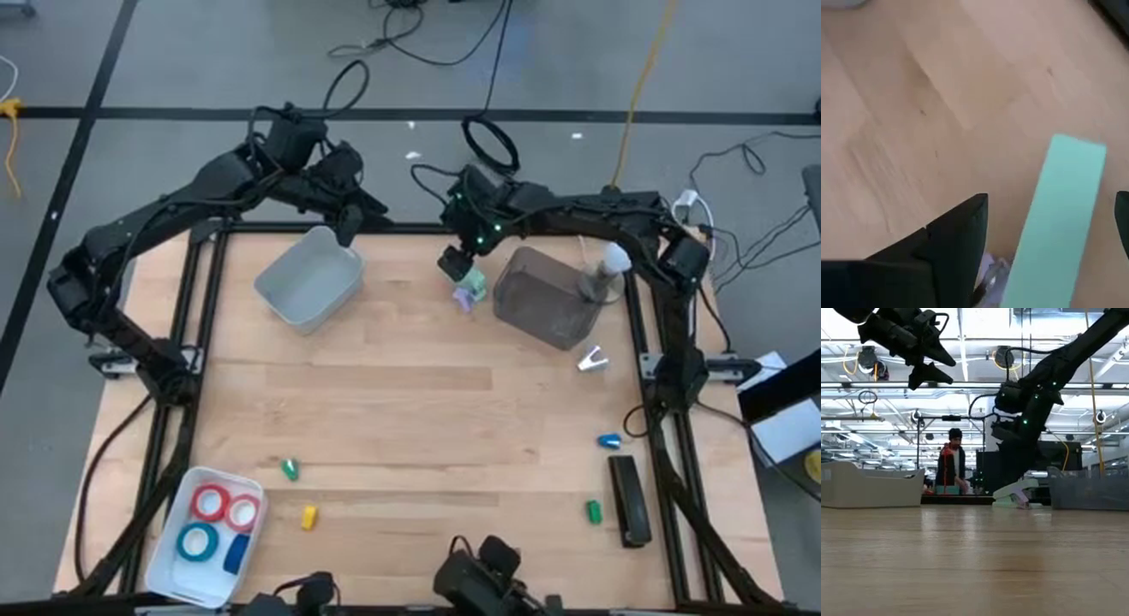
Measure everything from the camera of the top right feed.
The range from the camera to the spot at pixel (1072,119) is 16.3 cm.
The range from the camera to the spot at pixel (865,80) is 21.0 cm.
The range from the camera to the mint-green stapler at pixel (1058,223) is 12.0 cm.
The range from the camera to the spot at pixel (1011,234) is 17.0 cm.
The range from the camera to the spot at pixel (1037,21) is 17.4 cm.
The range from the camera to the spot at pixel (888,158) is 20.0 cm.
